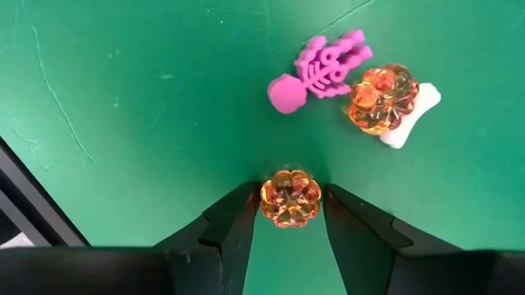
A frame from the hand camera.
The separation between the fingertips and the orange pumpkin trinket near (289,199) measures 17 mm.
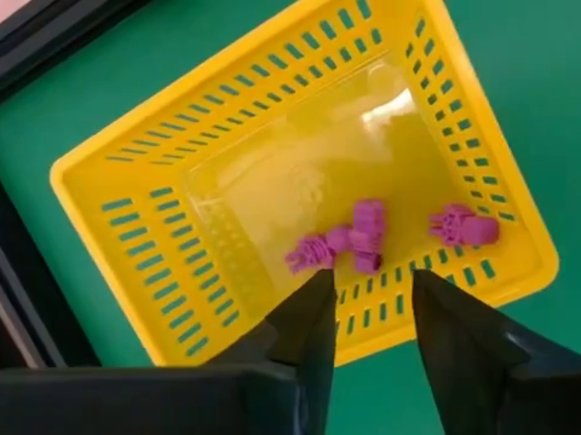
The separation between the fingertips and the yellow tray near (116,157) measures 107 mm.
